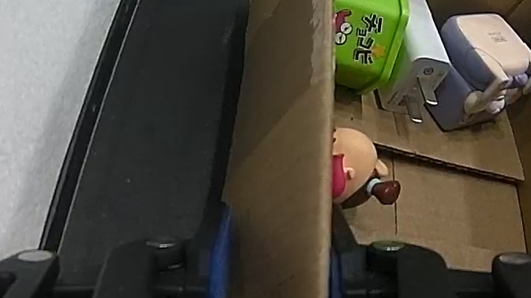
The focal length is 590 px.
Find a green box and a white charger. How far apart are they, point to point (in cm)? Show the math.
Green box: pixel (372, 9), depth ≈ 23.3 cm
White charger: pixel (421, 66), depth ≈ 24.8 cm
Difference in the image plane ≈ 3.3 cm
Depth difference = 24.8 - 23.3 = 1.5 cm
Distance = sqrt(difference in the image plane^2 + depth difference^2) = sqrt(3.3^2 + 1.5^2) = 3.6 cm
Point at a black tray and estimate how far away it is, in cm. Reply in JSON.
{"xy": [145, 162], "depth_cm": 22.2}
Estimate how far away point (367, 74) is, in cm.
24.3
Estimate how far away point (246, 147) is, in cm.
18.9
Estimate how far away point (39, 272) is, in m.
0.088
